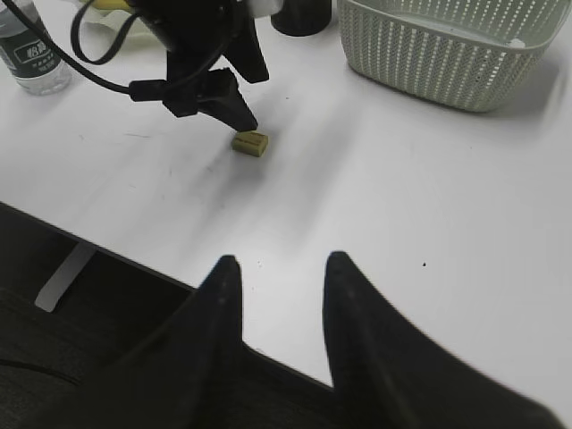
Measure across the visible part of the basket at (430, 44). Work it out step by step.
Real size: about 18.0 cm
Edges: (346, 56), (542, 56)
Apparent size = 542 - 346 = 196 px
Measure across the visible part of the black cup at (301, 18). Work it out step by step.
Real size: about 7.1 cm
Edges: (271, 18), (331, 18)
Apparent size = 331 - 271 = 60 px
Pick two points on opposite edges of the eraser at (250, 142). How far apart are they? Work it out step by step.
Real size: about 3.4 cm
Edges: (233, 137), (266, 148)
Apparent size = sqrt((266 - 233)^2 + (148 - 137)^2) = 35 px
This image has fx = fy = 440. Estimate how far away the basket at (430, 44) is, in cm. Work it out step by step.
Distance from the camera = focal length * real size / apparent size = 440 * 18.0 / 196 = 40.4 cm
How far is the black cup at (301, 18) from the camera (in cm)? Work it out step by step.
Distance from the camera = focal length * real size / apparent size = 440 * 7.1 / 60 = 52.1 cm
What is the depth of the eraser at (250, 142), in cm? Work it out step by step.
Distance from the camera = focal length * real size / apparent size = 440 * 3.4 / 35 = 42.7 cm
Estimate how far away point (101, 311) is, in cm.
104.8
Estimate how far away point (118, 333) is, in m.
1.020
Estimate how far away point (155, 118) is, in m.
0.463
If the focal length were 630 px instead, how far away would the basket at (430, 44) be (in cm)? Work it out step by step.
Distance from the camera = focal length * real size / apparent size = 630 * 18.0 / 196 = 57.9 cm
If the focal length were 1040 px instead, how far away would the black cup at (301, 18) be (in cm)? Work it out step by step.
Distance from the camera = focal length * real size / apparent size = 1040 * 7.1 / 60 = 123.1 cm
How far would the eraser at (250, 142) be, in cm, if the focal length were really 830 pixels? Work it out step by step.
Distance from the camera = focal length * real size / apparent size = 830 * 3.4 / 35 = 80.6 cm
